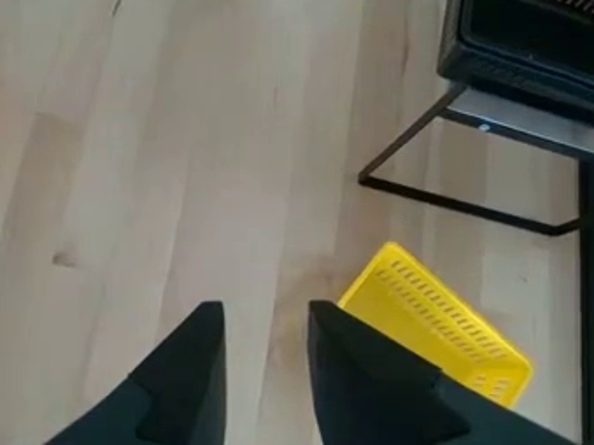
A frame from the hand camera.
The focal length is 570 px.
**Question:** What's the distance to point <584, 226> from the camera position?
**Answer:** About 0.562 metres.

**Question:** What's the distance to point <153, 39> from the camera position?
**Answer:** About 0.524 metres.

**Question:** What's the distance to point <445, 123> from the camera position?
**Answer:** About 0.587 metres.

